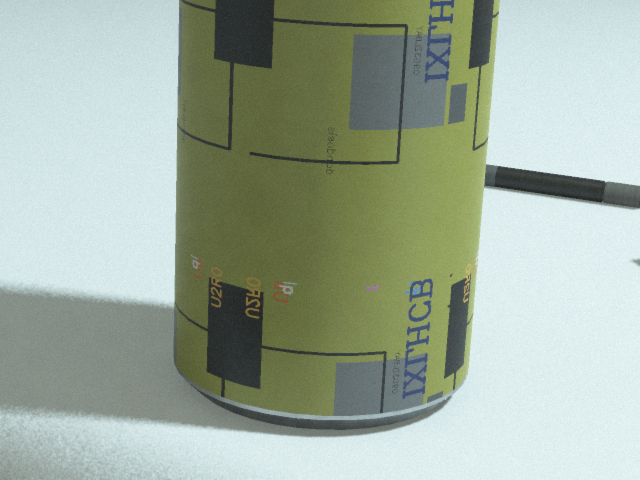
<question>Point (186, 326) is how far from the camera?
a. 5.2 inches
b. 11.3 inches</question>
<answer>b</answer>
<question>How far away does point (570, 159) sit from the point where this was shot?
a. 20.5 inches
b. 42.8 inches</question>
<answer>a</answer>
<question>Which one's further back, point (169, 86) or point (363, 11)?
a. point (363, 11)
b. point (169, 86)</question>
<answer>b</answer>
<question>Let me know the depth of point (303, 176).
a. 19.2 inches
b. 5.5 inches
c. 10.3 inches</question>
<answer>c</answer>
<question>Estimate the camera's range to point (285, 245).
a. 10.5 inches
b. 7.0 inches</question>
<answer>a</answer>
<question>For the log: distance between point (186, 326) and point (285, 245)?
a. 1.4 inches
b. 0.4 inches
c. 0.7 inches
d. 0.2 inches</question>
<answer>a</answer>
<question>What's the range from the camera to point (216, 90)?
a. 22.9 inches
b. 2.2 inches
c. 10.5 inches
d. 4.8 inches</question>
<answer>c</answer>
